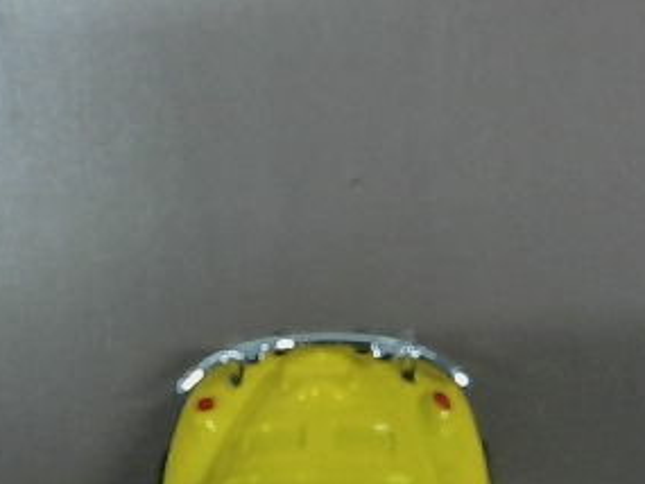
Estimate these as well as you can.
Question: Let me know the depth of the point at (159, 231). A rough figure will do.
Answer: Approximately 0.16 m.

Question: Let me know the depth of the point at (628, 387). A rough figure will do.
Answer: Approximately 0.16 m.

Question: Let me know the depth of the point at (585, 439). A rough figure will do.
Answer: Approximately 0.16 m.

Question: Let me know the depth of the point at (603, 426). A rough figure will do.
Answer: Approximately 0.16 m.

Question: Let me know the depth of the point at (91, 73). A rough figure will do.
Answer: Approximately 0.16 m.

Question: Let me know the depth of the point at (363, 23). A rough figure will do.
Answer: Approximately 0.16 m.

